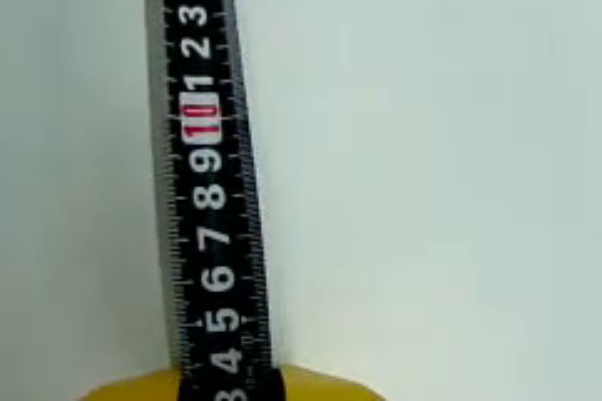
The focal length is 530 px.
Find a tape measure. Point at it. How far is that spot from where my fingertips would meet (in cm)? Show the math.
Where the fingertips would meet: at (252, 366), depth ≈ 12.5 cm
Tape measure: at (232, 399), depth ≈ 10.9 cm
Forward = object depth − fingertip depth = 10.9 − 12.5 = -1.6 cm
Right of the fingertips ≈ -0.5 cm
Down from the fingertips ≈ 0.1 cm
Total distance = √(forward² + right² + down²) = √((-1.6)² + (-0.5)² + 0.1²) = 1.7 cm
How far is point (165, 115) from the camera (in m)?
0.14
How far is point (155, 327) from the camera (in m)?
0.13
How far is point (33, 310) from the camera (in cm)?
13.2
